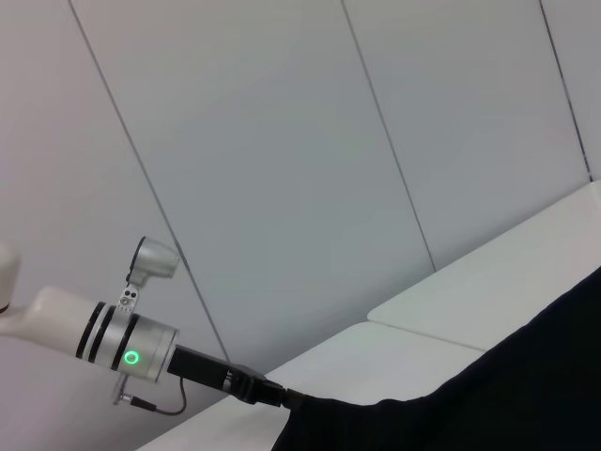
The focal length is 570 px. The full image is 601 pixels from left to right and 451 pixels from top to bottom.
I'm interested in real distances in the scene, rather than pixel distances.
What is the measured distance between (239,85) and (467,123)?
41.4 cm

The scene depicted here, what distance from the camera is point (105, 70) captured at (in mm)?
759

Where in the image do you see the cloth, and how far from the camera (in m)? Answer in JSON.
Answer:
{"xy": [489, 395], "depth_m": 0.549}

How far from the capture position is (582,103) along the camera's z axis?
1.06m

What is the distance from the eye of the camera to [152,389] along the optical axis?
2.652ft

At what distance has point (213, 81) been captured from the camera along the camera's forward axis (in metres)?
0.82

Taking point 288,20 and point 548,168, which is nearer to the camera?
point 288,20

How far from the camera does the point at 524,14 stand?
1022 mm

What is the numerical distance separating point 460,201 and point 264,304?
0.40 m

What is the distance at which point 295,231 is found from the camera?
34.84 inches

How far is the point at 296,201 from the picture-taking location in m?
0.88

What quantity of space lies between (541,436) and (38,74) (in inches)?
27.30

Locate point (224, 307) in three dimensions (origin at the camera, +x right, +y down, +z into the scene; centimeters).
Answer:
(-12.1, 12.0, 84.8)

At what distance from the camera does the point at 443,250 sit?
3.286 ft

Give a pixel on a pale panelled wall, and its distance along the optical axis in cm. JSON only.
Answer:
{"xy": [329, 140], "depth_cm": 89.7}

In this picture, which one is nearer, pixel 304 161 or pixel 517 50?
pixel 304 161

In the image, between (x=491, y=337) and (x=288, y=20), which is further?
(x=288, y=20)

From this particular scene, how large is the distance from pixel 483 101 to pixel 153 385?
28.24 inches

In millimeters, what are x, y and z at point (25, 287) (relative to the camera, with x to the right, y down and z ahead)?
(-360, 78, 738)
